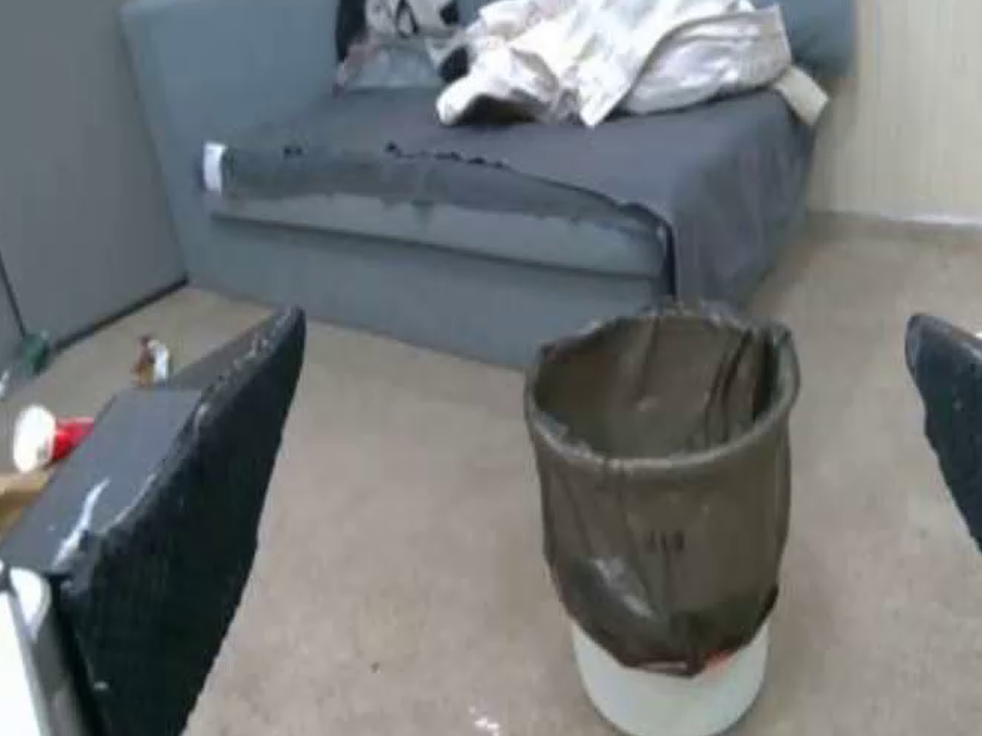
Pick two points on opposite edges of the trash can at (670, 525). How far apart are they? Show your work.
True size ≈ 21.4 cm
Edge pixels: (544, 525), (787, 525)
Apparent size = 787 − 544 = 243 px
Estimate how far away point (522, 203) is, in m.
1.164
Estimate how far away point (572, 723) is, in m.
0.733
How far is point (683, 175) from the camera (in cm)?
106.3
